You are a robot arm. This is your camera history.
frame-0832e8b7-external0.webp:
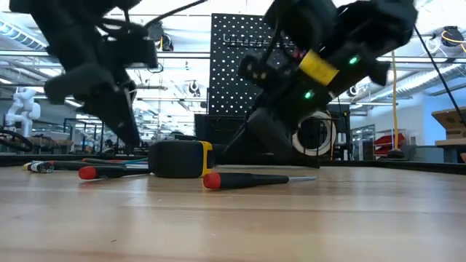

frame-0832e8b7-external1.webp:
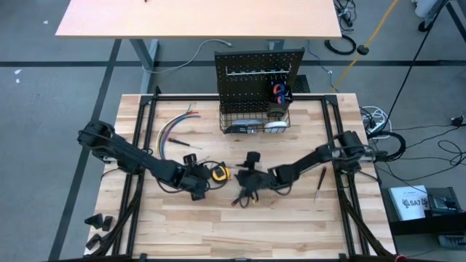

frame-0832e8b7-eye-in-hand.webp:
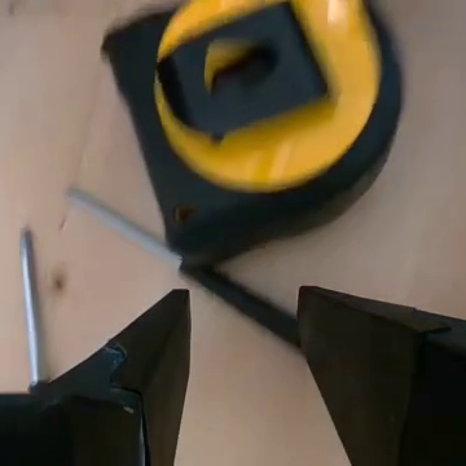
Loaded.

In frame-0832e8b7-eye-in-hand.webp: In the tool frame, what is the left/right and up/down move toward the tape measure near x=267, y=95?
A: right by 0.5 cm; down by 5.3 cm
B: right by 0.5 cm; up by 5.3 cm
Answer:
B: right by 0.5 cm; up by 5.3 cm
